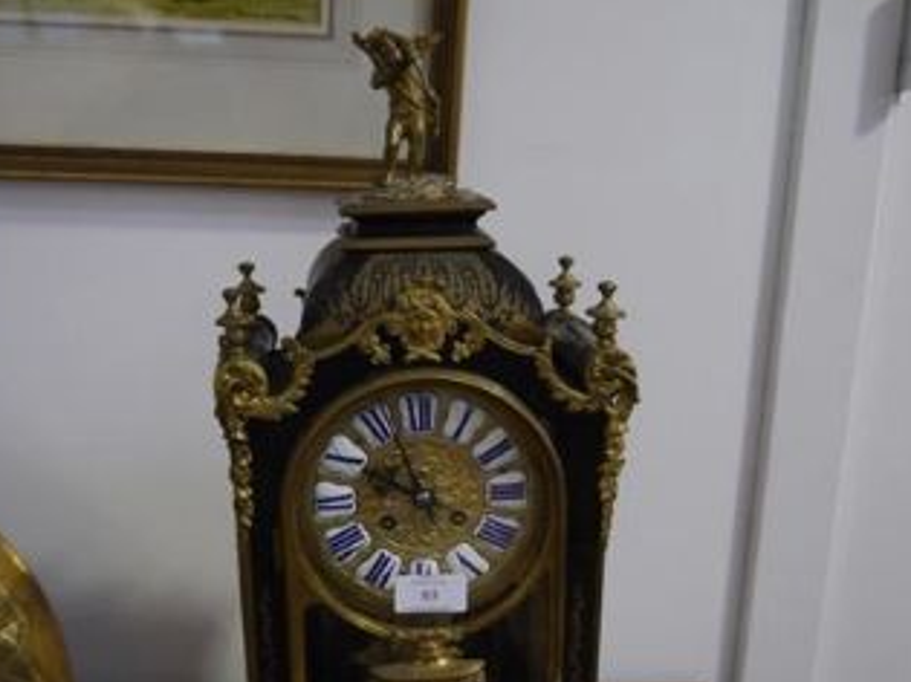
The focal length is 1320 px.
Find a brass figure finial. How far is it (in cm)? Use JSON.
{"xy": [403, 96], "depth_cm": 77.5}
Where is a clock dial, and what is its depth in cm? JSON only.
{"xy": [423, 489], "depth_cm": 77.5}
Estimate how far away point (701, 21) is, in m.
0.94
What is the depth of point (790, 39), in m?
0.95
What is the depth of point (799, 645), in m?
1.08
